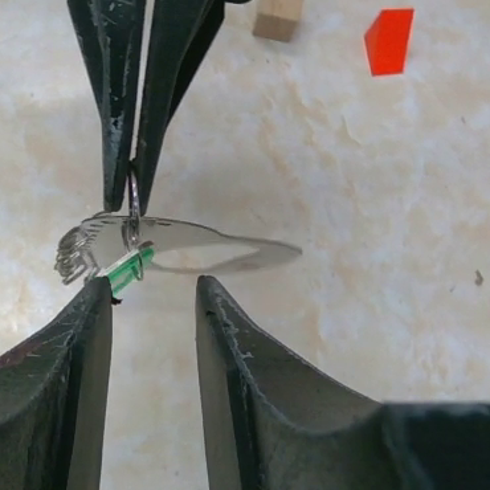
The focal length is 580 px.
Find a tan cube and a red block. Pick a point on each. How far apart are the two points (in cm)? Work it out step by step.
Tan cube: pixel (280, 0), depth ≈ 41.3 cm
Red block: pixel (390, 31), depth ≈ 41.7 cm
Gap across the image ≈ 8.4 cm
Depth gap = 41.7 - 41.3 = 0.4 cm
Total distance = sqrt(gap across the image^2 + depth gap^2) = sqrt(8.4^2 + 0.4^2) = 8.4 cm
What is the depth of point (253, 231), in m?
0.401
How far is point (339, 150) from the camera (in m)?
0.419
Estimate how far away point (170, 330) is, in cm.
38.0
